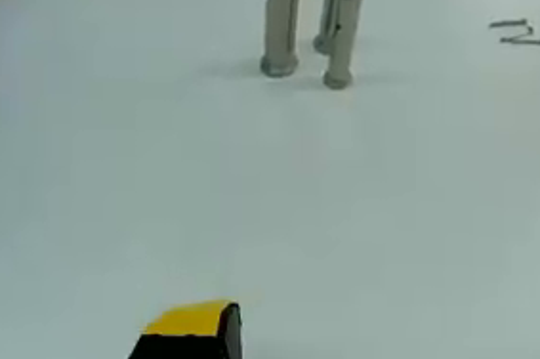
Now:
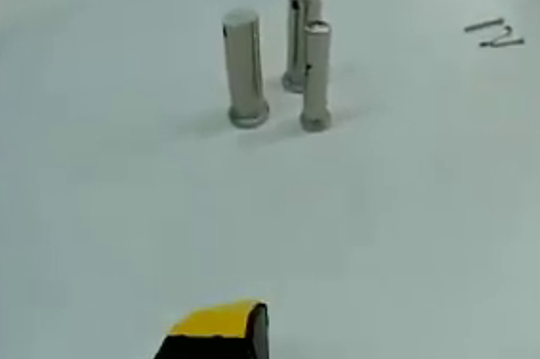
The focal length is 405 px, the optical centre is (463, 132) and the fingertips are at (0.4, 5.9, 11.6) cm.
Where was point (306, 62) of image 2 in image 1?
[336, 23]
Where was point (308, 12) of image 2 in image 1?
out of view
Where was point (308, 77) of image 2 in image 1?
[336, 38]
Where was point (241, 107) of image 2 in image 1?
[272, 58]
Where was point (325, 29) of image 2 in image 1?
out of view
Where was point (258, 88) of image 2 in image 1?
[291, 43]
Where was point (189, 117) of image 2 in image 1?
[221, 61]
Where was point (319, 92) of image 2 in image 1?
[344, 54]
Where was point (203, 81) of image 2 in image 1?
[239, 29]
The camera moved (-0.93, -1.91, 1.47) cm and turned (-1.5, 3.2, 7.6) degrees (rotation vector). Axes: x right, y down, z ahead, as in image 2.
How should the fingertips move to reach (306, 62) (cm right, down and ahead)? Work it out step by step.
Same point in image 1: (336, 23)
Lens distortion: large, but it has little effect on this depth
With the camera's turn undone = (336, 23) rotated by (1.5, -3.2, -7.6) degrees = (295, 29)
Disparity in y = 29 - 62 = -33 px
Pixels from centre = 29 - 132 = -103 px
Depth = (focal length * move down - pixels from centre * move ahead) / disparity = (405 * (-1.91) - (-103) * 1.47) / (-33) = (-773.55 - (-151.41)) / (-33) = -622.14 / (-33) = 18.9 cm
Right of the camera: about -7.9 cm
Down from the camera: about -3.5 cm
From the fingertips = (right, down, depth) - fingertips = (-7.9, -3.5, 18.9) - (0.4, 5.9, 11.6) = (-8.3, -9.4, 7.3) cm
Is that point where the fingertips would close? no
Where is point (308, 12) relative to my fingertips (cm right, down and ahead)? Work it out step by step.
Same point in image 1: out of view, so can't triangulate
Estimated depth: about 20.8 cm
Right of the camera: about -8.7 cm
Down from the camera: about -6.7 cm
From the fingertips = (right, down, depth) - fingertips = (-8.7, -6.7, 20.8) - (0.4, 5.9, 11.6) = (-9.1, -12.6, 9.2) cm
Is that point where the fingertips would close? no
